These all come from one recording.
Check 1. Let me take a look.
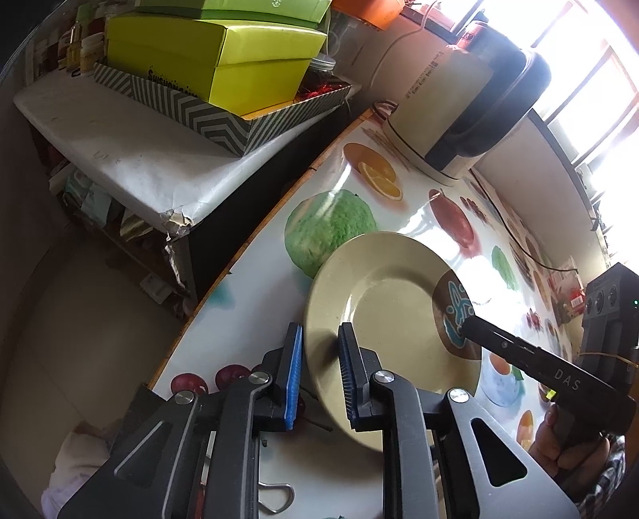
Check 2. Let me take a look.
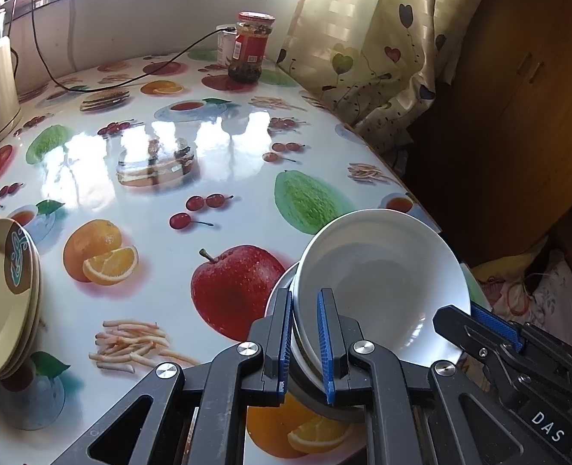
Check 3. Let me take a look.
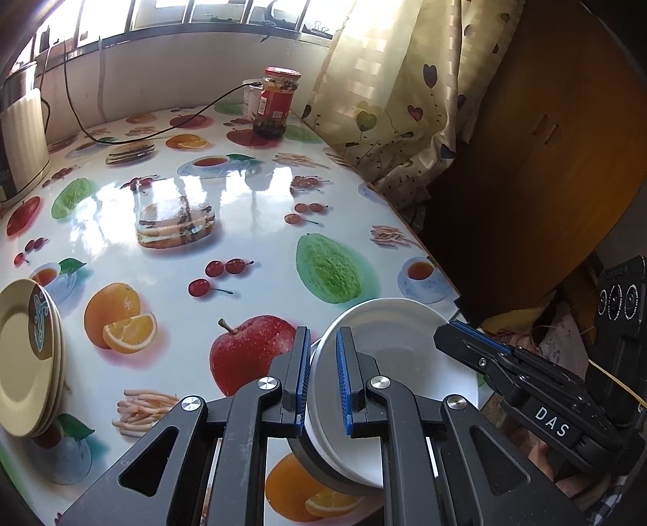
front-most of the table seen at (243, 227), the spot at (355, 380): The spot at (355, 380)
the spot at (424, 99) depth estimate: 49.3 centimetres
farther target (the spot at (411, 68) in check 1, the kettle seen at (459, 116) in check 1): The spot at (411, 68) in check 1
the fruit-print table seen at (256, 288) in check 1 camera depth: 13.6 centimetres
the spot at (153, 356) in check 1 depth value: 58.1 centimetres
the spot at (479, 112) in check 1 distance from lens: 19.2 centimetres
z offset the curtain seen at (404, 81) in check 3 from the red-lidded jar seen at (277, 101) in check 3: 12.9 centimetres
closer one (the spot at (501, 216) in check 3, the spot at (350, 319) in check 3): The spot at (350, 319) in check 3
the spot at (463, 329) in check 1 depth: 16.0 centimetres
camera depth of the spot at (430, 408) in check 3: 6.8 centimetres
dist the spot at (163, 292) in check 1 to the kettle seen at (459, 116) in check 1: 78.6 centimetres
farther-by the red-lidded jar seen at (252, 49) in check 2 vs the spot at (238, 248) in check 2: 15.0 centimetres
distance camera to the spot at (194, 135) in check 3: 36.2 centimetres
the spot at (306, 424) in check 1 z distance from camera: 11.2 centimetres
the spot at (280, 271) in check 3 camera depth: 24.6 centimetres
